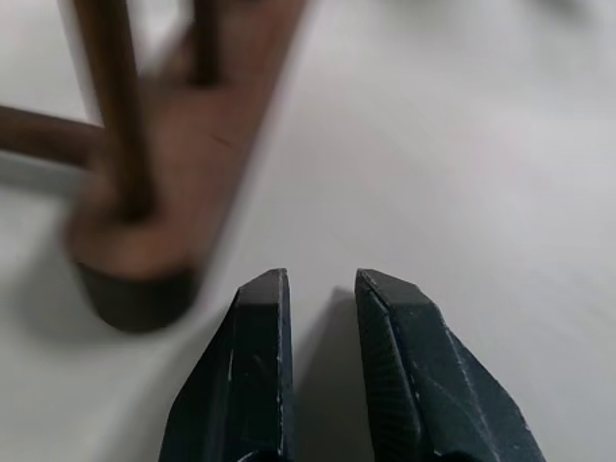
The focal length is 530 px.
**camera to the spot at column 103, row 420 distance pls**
It's roughly 9.1 centimeters from the lens.

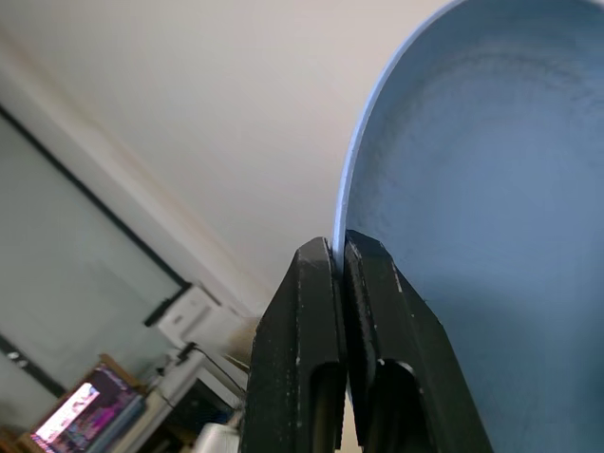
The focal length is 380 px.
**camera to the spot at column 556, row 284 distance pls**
It's roughly 13.6 centimeters from the lens.

